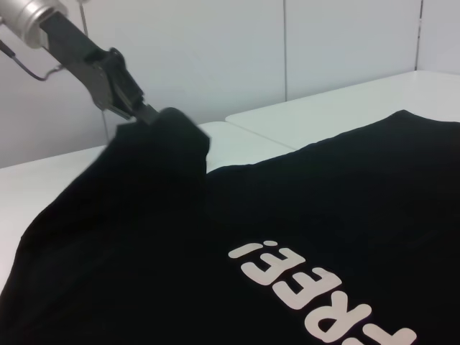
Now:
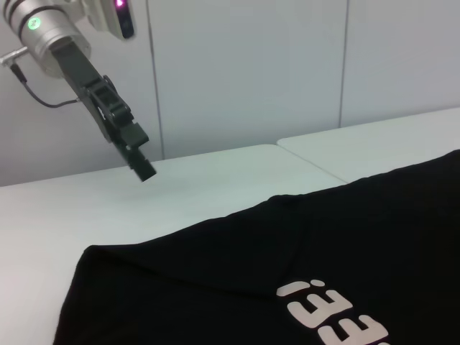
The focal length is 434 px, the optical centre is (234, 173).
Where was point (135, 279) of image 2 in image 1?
[79, 258]
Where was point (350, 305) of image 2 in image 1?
[303, 260]
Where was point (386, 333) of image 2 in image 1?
[339, 282]
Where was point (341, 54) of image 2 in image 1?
[282, 26]
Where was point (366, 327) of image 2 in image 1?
[320, 278]
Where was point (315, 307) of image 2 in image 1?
[269, 265]
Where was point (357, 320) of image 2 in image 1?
[311, 273]
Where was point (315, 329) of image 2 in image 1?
[270, 286]
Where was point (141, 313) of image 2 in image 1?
[87, 290]
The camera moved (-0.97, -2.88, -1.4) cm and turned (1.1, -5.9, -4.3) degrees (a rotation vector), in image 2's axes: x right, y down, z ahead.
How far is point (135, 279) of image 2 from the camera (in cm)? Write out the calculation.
Match in image 1: (79, 258)
Lens distortion: small
Without the rotation = (79, 258) rotated by (-1.1, 5.9, 4.3) degrees = (121, 254)
Disparity in y = 254 - 279 = -25 px
Pixels from centre = 254 - 173 = 81 px
Depth = (focal length * move down - pixels from centre * move ahead) / disparity = (434 * (-2.88) - 81 * (-1.4)) / (-25) = (-1249.92 - (-113.4)) / (-25) = -1136.52 / (-25) = 45.5 cm
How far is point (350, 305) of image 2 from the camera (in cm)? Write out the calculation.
Match in image 1: (303, 260)
Lens distortion: small
Without the rotation = (303, 260) rotated by (-1.1, 5.9, 4.3) degrees = (343, 277)
Disparity in y = 277 - 305 = -28 px
Pixels from centre = 277 - 173 = 104 px
Depth = (focal length * move down - pixels from centre * move ahead) / disparity = (434 * (-2.88) - 104 * (-1.4)) / (-28) = (-1249.92 - (-145.6)) / (-28) = -1104.32 / (-28) = 39.4 cm
